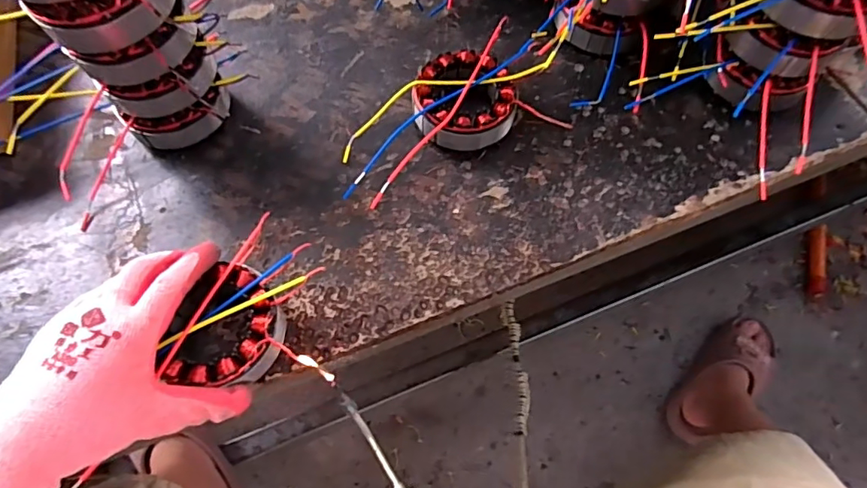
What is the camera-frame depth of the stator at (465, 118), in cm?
43.3
